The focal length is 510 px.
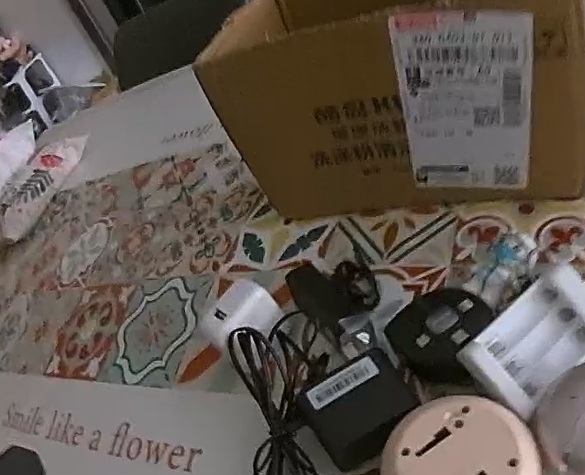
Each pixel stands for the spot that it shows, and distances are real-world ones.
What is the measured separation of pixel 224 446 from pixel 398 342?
0.127m

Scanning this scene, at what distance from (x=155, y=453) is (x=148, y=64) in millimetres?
852

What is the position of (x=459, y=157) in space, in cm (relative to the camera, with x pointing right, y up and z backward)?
(10.3, 5.4, -31.1)

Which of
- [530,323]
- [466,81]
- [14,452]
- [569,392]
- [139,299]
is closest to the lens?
[14,452]

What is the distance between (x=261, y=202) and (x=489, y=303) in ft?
0.785

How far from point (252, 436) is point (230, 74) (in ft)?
0.726

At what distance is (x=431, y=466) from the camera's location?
19.3 centimetres

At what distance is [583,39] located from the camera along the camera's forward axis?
0.225 metres

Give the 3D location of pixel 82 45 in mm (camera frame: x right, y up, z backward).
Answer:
(-935, 863, -1969)

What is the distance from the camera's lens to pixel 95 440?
13.75 inches

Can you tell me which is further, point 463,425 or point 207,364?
point 207,364

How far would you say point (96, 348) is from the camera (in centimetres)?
42.2

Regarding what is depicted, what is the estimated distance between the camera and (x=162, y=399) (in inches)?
13.51

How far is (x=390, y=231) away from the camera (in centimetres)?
35.5

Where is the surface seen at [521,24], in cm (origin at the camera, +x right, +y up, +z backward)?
(10.7, 11.8, -23.2)

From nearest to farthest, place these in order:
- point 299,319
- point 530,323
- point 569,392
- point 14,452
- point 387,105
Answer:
point 14,452 → point 569,392 → point 530,323 → point 387,105 → point 299,319

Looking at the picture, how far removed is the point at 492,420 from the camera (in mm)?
198

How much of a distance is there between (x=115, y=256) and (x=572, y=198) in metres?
0.422

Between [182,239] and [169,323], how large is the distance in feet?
0.320

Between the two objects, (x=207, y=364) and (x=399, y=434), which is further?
(x=207, y=364)

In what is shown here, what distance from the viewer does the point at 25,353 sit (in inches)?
19.11

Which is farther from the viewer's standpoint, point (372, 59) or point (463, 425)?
point (372, 59)

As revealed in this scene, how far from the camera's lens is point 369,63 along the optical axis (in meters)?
0.279
